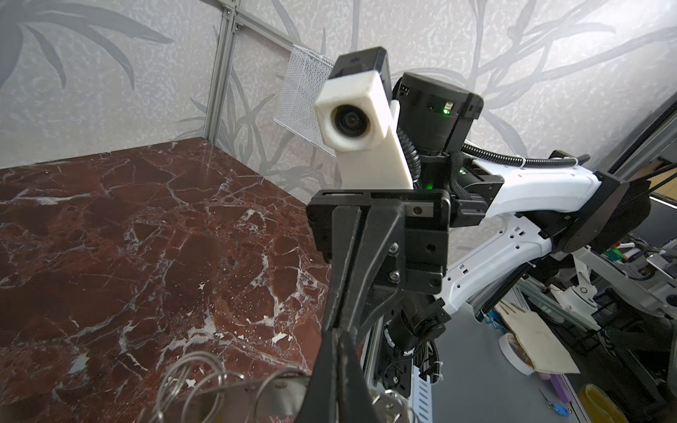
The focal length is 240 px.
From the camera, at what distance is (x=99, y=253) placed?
0.381 meters

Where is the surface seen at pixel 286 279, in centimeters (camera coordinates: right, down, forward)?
(-10.9, 13.8, 50.8)

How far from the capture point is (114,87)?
1.732ft

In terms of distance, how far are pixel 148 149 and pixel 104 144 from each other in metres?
0.082

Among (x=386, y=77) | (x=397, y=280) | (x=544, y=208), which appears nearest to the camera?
(x=386, y=77)

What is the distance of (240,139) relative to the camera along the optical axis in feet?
2.702

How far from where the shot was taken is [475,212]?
0.244 meters

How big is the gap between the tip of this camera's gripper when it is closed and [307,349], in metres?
0.369

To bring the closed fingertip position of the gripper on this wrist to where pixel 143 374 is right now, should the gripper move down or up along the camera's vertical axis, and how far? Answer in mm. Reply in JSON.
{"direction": "down", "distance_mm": 141}

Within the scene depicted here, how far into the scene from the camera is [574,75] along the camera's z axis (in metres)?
0.519

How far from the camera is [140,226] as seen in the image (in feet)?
1.470

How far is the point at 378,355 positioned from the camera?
456 millimetres

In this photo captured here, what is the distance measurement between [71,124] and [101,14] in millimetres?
211

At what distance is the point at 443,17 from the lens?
552 mm

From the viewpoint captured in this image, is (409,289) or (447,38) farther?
(447,38)

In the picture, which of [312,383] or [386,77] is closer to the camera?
[312,383]

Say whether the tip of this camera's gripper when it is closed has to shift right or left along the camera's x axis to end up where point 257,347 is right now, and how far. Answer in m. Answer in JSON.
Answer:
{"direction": "left", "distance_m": 0.128}

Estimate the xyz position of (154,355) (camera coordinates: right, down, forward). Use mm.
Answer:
(-243, 180, 316)

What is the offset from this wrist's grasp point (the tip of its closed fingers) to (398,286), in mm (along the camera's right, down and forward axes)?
(42, -3, 67)

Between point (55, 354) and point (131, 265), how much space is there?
0.437ft

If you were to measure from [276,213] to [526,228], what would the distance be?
552mm

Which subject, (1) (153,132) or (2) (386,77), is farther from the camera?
(1) (153,132)

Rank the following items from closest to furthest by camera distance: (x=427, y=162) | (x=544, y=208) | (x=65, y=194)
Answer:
(x=427, y=162) → (x=544, y=208) → (x=65, y=194)

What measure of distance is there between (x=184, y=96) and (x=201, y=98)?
0.204ft

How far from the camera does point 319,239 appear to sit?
19.7cm

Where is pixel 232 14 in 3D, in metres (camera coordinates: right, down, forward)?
(-0.293, -0.512, 0.661)

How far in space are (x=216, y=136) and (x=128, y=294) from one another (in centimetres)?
61.3
